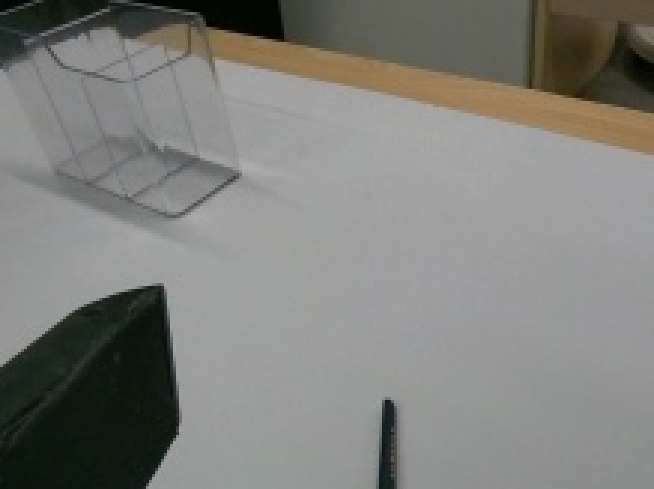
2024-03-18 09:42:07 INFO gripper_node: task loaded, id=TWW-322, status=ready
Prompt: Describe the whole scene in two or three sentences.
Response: A white surface with a wooden edge fills most of the view. A clear, divided holder stands at the upper left, and a thin dark stick-like object pokes in from the bottom. A dark, blocky shape takes up the lower left corner.

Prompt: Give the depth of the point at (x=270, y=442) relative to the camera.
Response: Approx. 254 millimeters

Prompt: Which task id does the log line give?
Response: TWW-322

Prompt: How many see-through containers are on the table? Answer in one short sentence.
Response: There is one see-through container on the table.

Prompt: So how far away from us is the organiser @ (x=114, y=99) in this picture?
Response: Approx. 359 millimeters

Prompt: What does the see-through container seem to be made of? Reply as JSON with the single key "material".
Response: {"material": "clear plastic"}

